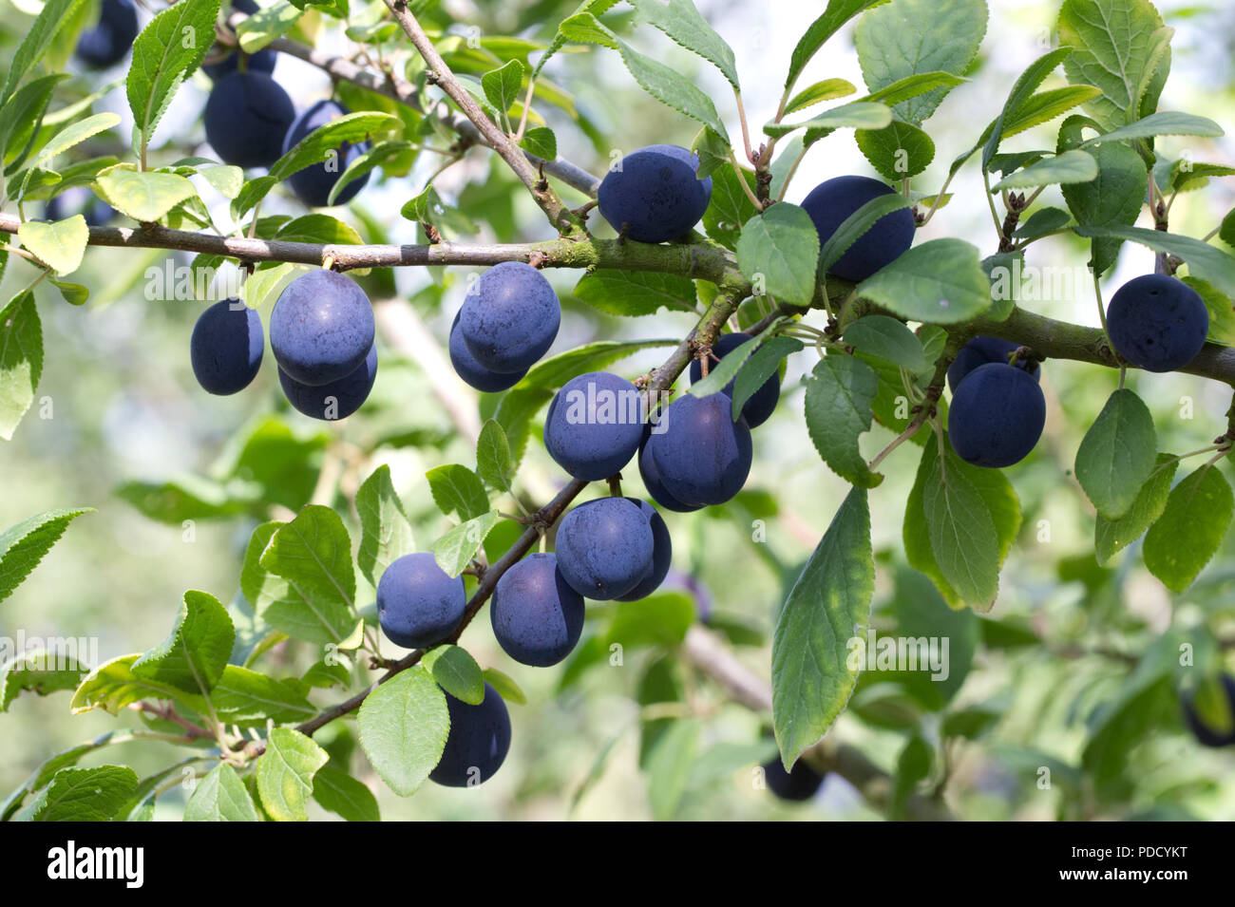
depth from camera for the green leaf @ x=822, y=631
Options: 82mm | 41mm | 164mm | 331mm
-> 331mm
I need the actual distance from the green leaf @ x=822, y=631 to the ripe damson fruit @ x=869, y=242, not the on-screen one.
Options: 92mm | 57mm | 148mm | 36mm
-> 92mm
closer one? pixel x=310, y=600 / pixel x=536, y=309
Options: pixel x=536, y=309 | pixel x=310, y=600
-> pixel x=536, y=309
